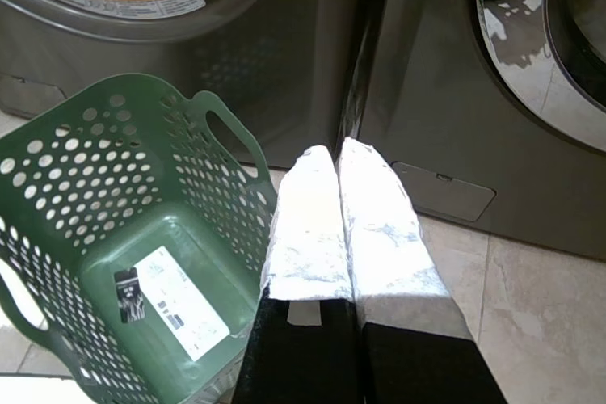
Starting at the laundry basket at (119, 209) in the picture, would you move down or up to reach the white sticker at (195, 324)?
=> down
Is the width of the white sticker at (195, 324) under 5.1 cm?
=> no
